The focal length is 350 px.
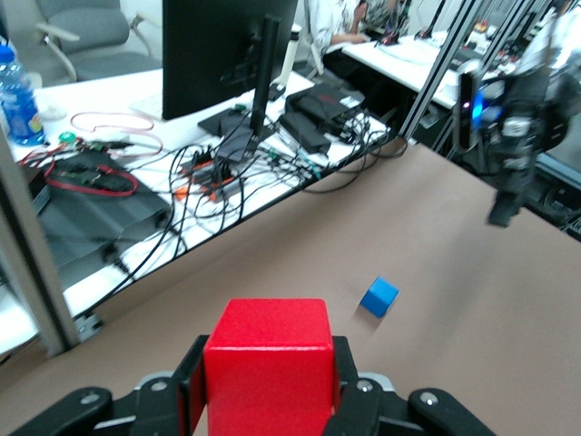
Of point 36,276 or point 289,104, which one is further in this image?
point 289,104

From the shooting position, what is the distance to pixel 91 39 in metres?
1.667

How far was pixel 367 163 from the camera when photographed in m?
1.115

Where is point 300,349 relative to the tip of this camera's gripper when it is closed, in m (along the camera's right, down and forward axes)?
(0.013, -0.015, -0.033)

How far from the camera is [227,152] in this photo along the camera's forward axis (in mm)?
889

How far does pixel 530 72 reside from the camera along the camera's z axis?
0.361m

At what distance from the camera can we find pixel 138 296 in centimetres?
60.8

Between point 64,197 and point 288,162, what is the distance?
1.806 ft

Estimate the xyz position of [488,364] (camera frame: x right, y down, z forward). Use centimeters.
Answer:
(38.8, 28.3, 69.3)

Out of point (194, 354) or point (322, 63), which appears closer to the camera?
point (194, 354)

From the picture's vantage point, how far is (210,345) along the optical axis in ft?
0.434

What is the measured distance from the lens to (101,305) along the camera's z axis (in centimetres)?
57.9

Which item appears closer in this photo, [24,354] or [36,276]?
[36,276]

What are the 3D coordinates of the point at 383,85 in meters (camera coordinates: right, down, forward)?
(0.522, -0.789, 2.031)

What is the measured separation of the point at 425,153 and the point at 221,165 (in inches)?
30.99

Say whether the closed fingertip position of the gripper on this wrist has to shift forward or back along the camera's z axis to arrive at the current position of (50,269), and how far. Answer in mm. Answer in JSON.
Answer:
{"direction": "forward", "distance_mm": 230}

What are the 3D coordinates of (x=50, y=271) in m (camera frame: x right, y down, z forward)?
(-0.276, 0.056, 0.396)

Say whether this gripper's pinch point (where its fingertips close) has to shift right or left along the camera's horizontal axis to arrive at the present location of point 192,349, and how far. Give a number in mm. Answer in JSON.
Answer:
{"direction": "left", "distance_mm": 31}

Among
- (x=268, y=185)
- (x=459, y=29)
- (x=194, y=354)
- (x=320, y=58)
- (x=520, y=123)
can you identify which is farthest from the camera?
(x=320, y=58)

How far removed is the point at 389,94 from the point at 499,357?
1744 millimetres

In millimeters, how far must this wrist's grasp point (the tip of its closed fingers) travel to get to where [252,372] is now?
33

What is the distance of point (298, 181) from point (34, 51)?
1448 mm

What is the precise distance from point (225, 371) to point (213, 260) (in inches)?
23.11

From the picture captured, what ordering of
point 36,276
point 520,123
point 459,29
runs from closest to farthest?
point 520,123 < point 36,276 < point 459,29

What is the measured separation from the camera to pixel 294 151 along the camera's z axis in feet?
3.438

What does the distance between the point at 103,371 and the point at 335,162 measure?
0.799 meters

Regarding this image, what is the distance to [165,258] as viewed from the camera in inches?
26.70
